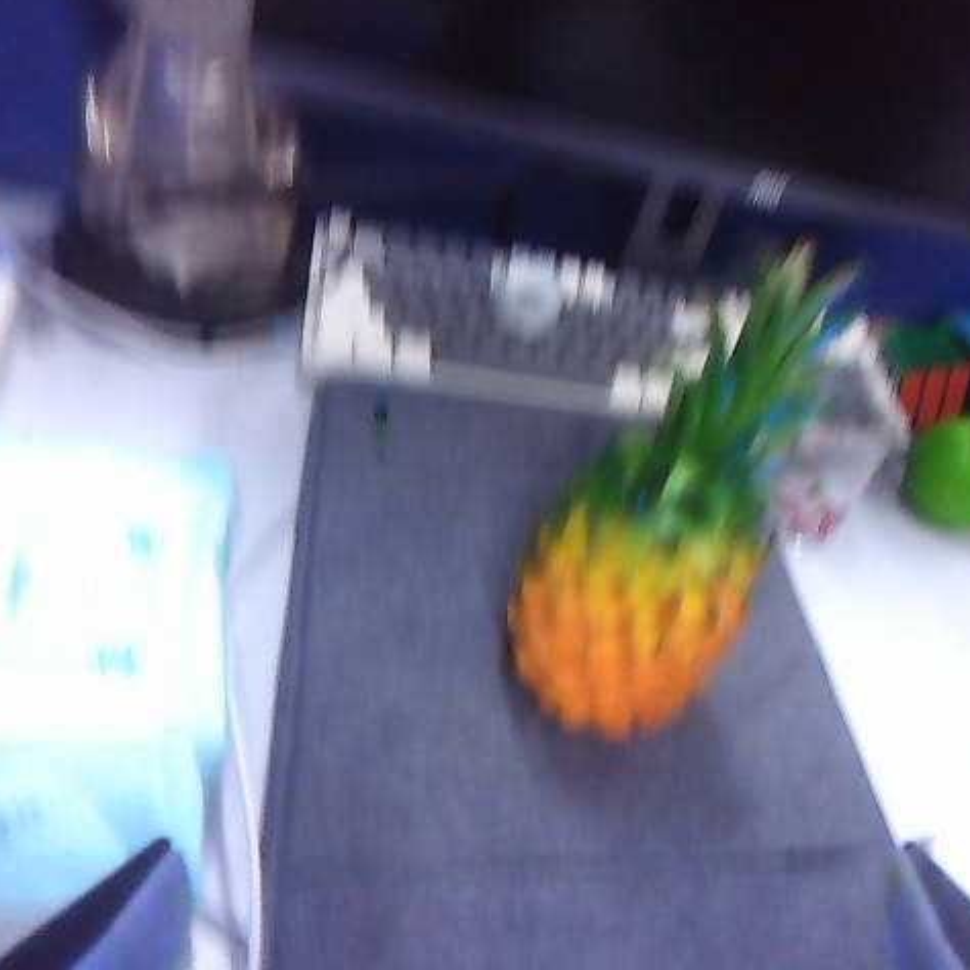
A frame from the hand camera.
Lining my fingers up with the bag at (422, 809) takes a sideways move of 7.2 centimetres to the left.
To line up with the pineapple at (637, 602), the gripper must shift right.
Measured from the camera, the pineapple at (637, 602) is 37.2 centimetres away.
The fingertips would come level with the bag at (422, 809) after a forward move of 19.4 centimetres.
